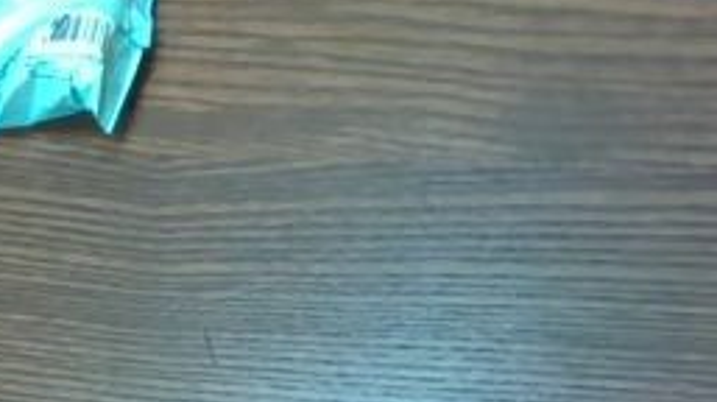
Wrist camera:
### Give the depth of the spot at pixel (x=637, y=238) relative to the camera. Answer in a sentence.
The camera depth at the spot at pixel (x=637, y=238) is 11.1 inches.

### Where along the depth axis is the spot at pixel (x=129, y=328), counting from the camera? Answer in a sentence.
The photo places the spot at pixel (x=129, y=328) at a depth of 10.6 inches.

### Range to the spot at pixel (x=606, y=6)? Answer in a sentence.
Looking through the camera, the spot at pixel (x=606, y=6) is about 12.6 inches away.

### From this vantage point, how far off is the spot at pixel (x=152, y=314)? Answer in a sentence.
The estimated depth of the spot at pixel (x=152, y=314) from the camera is 10.7 inches.

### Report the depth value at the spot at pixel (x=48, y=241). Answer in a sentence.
From where the picture was taken, the spot at pixel (x=48, y=241) is about 11.1 inches away.

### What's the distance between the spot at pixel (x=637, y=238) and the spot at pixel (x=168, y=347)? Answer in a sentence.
Between the spot at pixel (x=637, y=238) and the spot at pixel (x=168, y=347), the distance is 5.4 inches.

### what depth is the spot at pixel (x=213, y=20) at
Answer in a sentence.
From the lens, the spot at pixel (x=213, y=20) is about 12.7 inches away.

